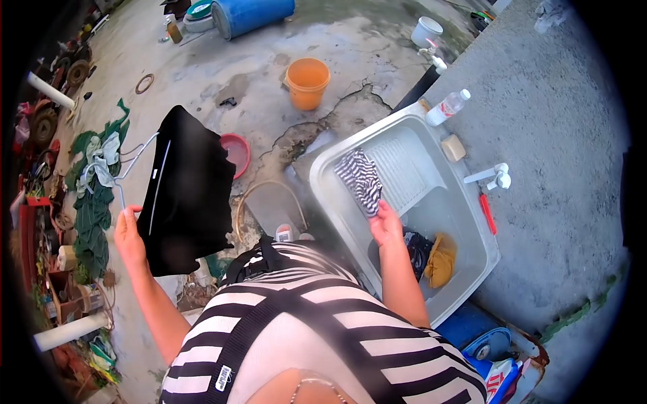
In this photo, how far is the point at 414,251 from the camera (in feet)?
2.547

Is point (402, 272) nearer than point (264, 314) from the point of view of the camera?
No

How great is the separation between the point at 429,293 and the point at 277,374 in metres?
0.869

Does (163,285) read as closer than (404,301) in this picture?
No

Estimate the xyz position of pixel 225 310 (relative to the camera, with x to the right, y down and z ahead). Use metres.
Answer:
(-0.107, 0.125, 0.191)

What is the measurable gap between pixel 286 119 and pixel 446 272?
1.643 meters

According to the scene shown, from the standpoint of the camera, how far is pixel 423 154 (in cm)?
75.3

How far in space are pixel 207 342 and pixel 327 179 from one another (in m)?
0.555

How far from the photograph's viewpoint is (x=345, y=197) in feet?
2.156

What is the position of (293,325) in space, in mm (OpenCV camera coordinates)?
(-28, 133, 190)

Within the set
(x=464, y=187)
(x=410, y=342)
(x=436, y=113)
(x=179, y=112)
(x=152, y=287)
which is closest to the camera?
(x=410, y=342)

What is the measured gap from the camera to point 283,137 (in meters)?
1.683

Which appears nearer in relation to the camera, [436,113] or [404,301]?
[404,301]

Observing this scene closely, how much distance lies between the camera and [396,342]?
0.587 feet

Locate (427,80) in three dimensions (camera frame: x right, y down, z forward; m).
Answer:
(0.424, -0.470, 0.637)

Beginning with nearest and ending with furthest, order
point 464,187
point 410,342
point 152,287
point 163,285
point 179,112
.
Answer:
point 410,342
point 152,287
point 179,112
point 464,187
point 163,285

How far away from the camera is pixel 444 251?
2.624 ft

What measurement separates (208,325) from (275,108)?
5.868 ft

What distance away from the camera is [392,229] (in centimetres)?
50.1

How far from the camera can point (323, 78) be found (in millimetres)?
1377

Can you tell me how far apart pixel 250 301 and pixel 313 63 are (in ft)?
5.122

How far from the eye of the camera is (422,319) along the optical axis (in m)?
0.370

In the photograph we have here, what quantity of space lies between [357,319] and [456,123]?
0.773 meters
